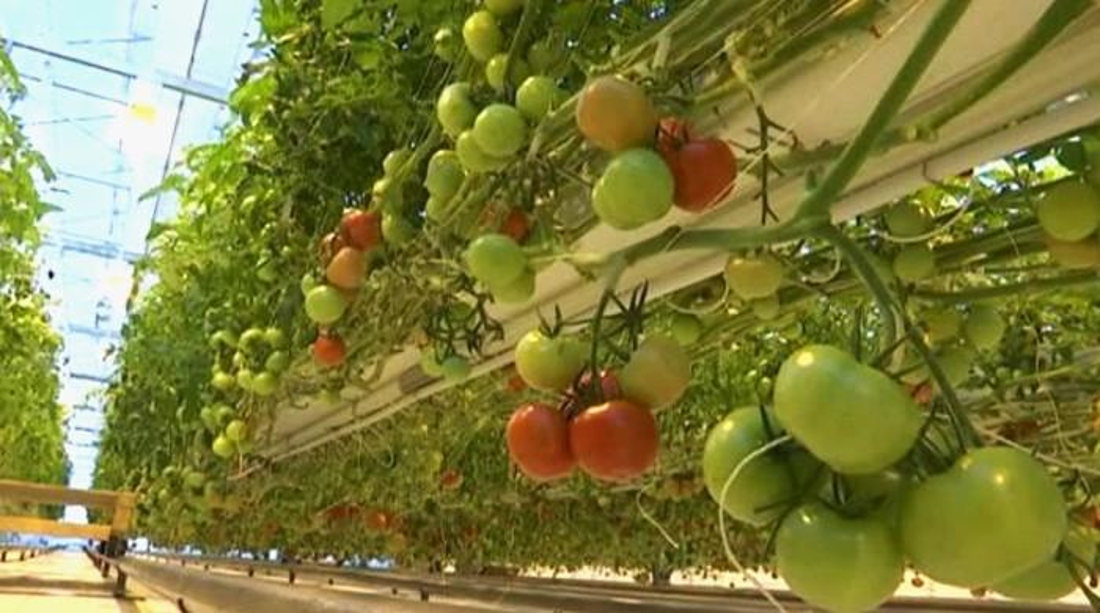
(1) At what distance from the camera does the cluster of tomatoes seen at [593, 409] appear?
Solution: 116.5 cm
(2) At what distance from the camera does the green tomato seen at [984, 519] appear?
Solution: 84.6 cm
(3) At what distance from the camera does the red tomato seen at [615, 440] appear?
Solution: 114.7 cm
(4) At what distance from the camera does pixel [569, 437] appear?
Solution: 119.1 cm
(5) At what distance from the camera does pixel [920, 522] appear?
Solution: 86.7 cm
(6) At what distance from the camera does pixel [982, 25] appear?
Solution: 119.9 cm
